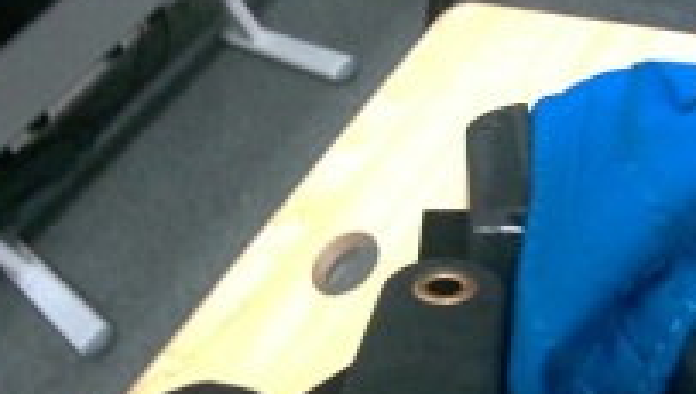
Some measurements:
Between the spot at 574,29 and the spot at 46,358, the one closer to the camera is the spot at 574,29.
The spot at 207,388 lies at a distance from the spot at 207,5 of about 7 feet.
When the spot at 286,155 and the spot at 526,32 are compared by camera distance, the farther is the spot at 286,155.
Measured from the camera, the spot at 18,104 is 5 feet away.
